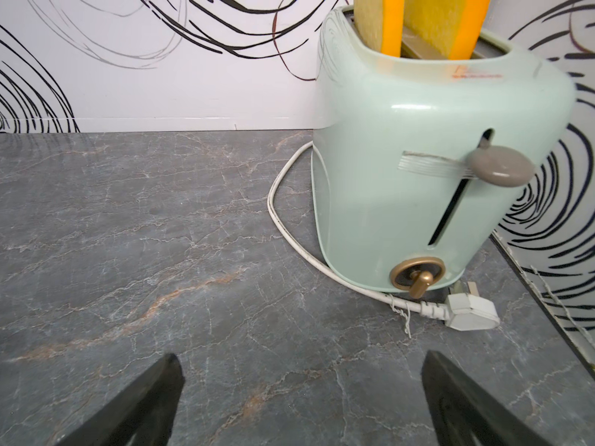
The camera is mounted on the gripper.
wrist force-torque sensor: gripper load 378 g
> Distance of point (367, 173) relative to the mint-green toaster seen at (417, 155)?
0.028m
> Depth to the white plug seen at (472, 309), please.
Around 0.185m.
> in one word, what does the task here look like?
toasting
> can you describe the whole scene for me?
a pale green toaster with yellow slabs sticking out of its slots sits on a grey marbled surface, with its white cord and plug lying next to it. the walls behind are white with black swirly lines, and two dark gripper fingers show at the bottom.
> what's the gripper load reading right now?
the gripper load is 378 g.
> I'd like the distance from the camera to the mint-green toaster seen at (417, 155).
Roughly 0.124m from the viewpoint.
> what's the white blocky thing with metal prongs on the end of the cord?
it's a power plug that isn't plugged in.
